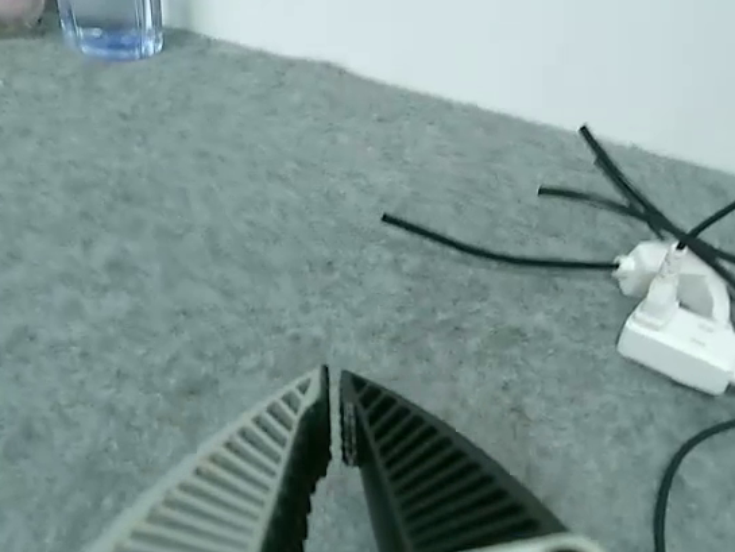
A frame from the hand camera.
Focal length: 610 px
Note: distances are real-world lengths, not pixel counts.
how far between the spot at <313, 340> and the spot at <658, 51>
Reply in plain English. Answer: The spot at <658, 51> lies at a distance from the spot at <313, 340> of about 30.8 cm.
Let me know the depth of the spot at <401, 312>. Reply in plain English. Answer: The distance between the lens and the spot at <401, 312> is 25.9 cm.
What's the 3D distance the spot at <219, 402> to the spot at <255, 339>? Reply in plain English. Answer: The segment joining the spot at <219, 402> and the spot at <255, 339> has a length of 3.1 cm.
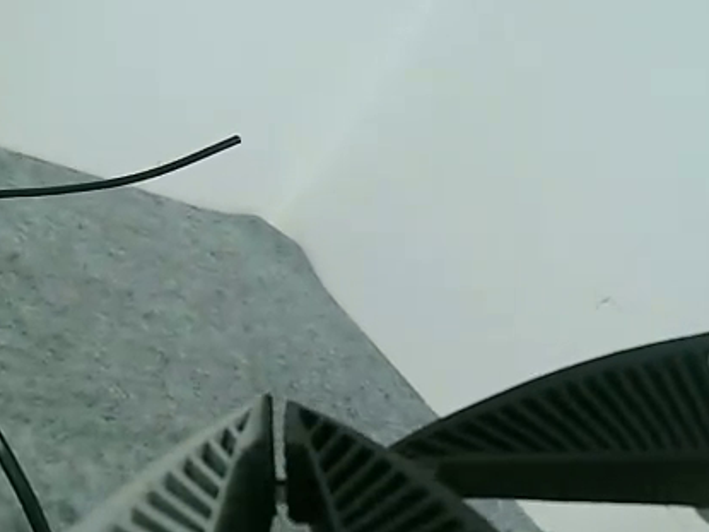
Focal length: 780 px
how far between the spot at <93, 336> and the spot at <31, 313>
Reply in plain English. Answer: The spot at <31, 313> lies at a distance from the spot at <93, 336> of about 2.5 cm.
Let me know the depth of the spot at <36, 488>. Reply in plain English. Answer: The distance between the lens and the spot at <36, 488> is 23.2 cm.
What's the 3D distance the spot at <498, 476> to the spot at <36, 488>? Reply in plain English. Answer: The segment joining the spot at <498, 476> and the spot at <36, 488> has a length of 16.7 cm.
